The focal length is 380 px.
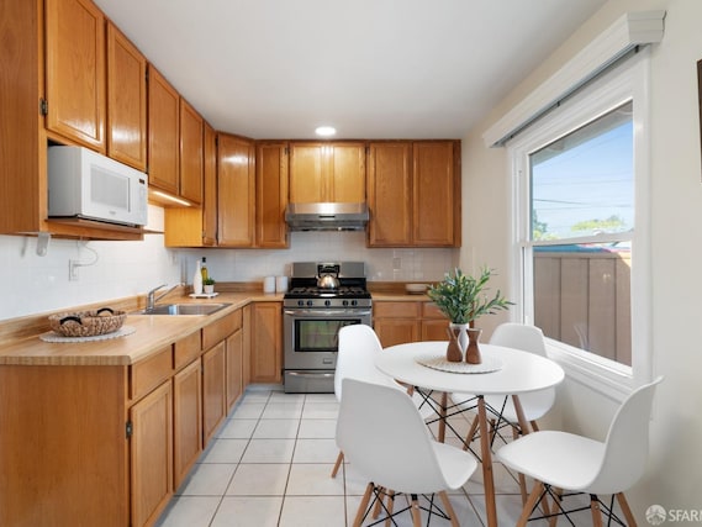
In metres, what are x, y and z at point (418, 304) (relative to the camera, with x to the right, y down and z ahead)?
(0.64, 0.39, 3.60)

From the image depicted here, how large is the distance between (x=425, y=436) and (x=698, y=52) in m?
1.64

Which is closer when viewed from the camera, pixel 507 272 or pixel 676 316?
pixel 676 316

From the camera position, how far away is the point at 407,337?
3.60 meters

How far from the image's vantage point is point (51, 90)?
1.41 meters

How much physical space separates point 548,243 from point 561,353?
668 mm

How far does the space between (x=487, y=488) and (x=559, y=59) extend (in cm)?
224

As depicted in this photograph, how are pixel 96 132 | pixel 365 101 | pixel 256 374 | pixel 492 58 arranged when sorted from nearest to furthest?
pixel 96 132 < pixel 492 58 < pixel 365 101 < pixel 256 374

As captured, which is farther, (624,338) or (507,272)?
(507,272)

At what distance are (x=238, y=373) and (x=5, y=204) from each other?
2.05m

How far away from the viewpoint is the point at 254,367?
136 inches

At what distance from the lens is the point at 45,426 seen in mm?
1384

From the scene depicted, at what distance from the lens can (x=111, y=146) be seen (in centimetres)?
179

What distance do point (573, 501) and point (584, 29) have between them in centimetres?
239

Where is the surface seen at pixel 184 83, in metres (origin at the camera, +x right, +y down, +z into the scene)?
(-1.12, -1.21, 2.47)

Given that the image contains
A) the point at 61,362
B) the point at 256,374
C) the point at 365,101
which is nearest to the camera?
the point at 61,362

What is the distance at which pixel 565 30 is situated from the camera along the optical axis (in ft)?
6.57

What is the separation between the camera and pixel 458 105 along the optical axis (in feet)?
9.68

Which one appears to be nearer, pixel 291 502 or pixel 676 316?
pixel 676 316

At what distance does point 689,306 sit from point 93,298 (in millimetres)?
2858

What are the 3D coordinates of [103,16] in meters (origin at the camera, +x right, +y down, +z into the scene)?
(-1.19, -1.18, 1.75)

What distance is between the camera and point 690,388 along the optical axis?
1423 mm

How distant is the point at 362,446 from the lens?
1322 mm
